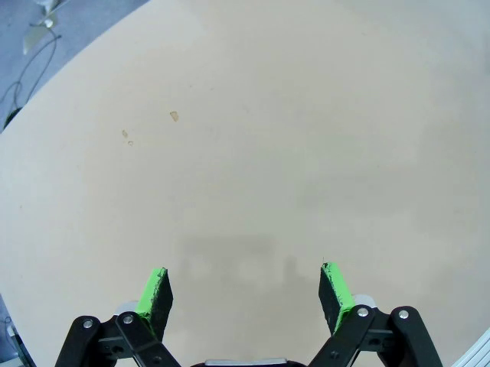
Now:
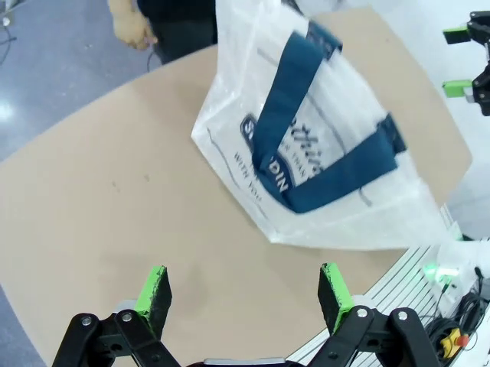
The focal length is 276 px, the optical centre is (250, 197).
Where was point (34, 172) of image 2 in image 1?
[27, 132]
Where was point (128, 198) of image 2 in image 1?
[142, 145]
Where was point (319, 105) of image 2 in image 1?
out of view
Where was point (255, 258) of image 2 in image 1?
[371, 240]
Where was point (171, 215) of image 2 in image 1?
[213, 166]
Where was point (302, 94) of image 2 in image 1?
out of view
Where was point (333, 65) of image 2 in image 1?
out of view
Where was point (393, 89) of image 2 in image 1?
out of view
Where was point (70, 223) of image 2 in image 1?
[63, 195]
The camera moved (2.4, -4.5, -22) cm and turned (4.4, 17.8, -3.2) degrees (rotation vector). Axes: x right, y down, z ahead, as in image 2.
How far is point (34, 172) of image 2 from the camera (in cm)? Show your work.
Match in image 1: (27, 132)
Lens distortion: too large to triangulate
Estimated depth ~ 41.0 cm
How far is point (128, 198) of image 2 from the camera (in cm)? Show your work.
Match in image 1: (142, 145)
Lens distortion: too large to triangulate
Estimated depth ~ 44.6 cm
